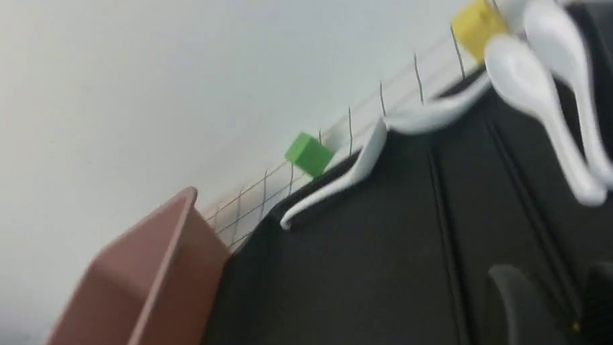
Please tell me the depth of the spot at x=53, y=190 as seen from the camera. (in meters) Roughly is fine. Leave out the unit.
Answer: 0.88
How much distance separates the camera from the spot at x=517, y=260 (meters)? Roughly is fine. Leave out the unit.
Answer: 0.38
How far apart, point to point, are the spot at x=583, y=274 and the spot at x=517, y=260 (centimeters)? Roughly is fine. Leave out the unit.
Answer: 5
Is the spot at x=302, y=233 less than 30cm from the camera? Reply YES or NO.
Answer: NO
